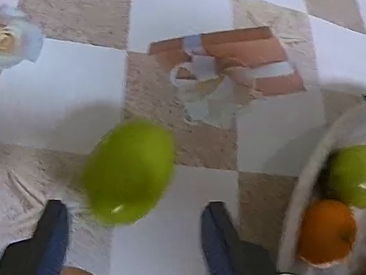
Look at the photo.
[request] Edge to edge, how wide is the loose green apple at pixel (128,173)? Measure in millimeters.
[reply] Just about 36 mm.
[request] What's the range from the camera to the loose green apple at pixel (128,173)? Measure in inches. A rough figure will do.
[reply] 6 in from the camera.
